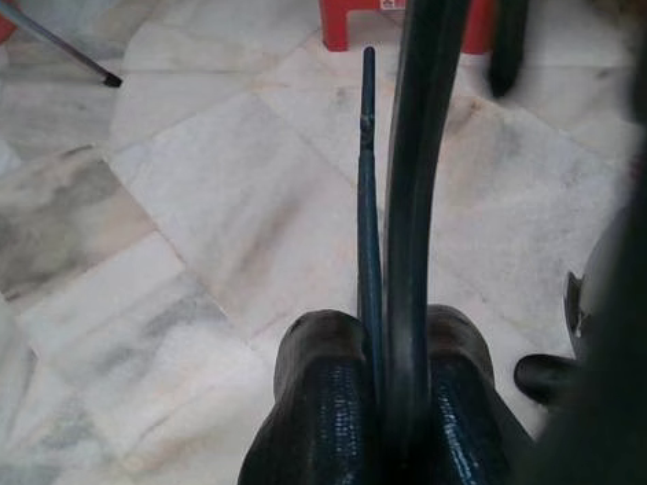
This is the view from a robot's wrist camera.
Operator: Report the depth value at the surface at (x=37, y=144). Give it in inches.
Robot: The surface at (x=37, y=144) sits about 46.7 in away.
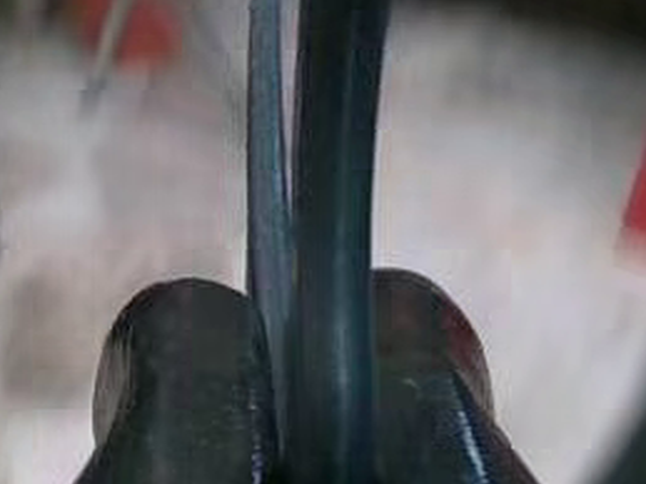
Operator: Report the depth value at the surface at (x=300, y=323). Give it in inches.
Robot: The surface at (x=300, y=323) sits about 2.9 in away.
